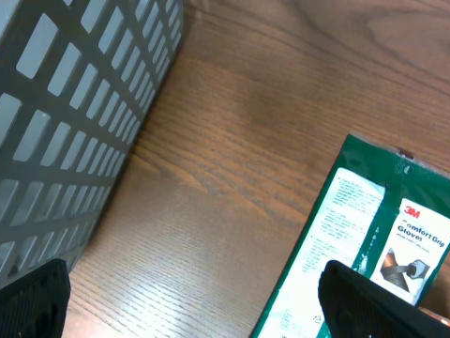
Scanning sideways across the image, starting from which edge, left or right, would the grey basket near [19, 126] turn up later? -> right
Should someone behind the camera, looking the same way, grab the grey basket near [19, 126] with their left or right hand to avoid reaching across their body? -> left
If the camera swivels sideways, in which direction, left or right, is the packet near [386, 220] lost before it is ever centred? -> left
